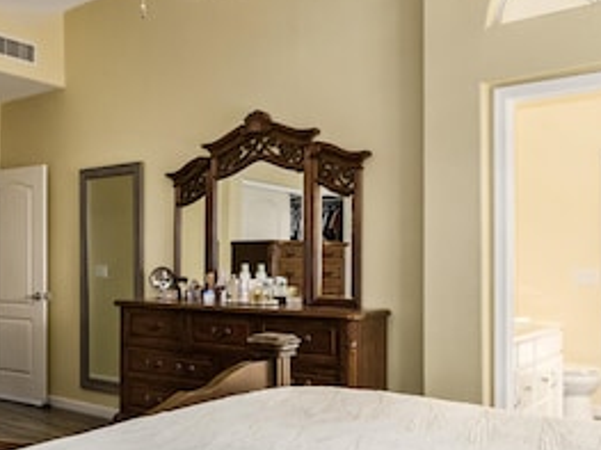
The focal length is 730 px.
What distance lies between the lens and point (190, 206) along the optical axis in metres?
4.79

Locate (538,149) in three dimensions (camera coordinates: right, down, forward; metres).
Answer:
(1.70, -0.55, 6.01)

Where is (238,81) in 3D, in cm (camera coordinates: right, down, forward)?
(-41, -90, 466)

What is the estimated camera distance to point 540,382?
4.58 m

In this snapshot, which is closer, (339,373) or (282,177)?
(339,373)

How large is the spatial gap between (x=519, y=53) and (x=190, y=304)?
210cm

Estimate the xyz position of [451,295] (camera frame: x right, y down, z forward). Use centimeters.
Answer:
(68, 34, 373)

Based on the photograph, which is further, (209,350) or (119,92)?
(119,92)

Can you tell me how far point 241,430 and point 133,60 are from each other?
157 inches

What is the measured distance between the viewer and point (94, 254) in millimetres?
5294

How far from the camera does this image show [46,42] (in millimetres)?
5390

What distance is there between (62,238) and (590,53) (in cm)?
372

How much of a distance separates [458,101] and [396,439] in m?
2.38

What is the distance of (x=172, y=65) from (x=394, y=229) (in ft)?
6.30

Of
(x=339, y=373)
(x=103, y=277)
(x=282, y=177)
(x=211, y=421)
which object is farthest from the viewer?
(x=103, y=277)

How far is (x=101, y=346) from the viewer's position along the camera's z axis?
527 cm

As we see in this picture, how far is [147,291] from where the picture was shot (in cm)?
492

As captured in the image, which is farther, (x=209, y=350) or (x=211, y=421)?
(x=209, y=350)

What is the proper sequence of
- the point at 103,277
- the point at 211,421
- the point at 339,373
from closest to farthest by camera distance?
1. the point at 211,421
2. the point at 339,373
3. the point at 103,277

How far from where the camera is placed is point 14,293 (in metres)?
5.63

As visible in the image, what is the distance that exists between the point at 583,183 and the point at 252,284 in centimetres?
277

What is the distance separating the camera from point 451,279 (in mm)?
3733

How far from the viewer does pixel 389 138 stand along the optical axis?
415cm
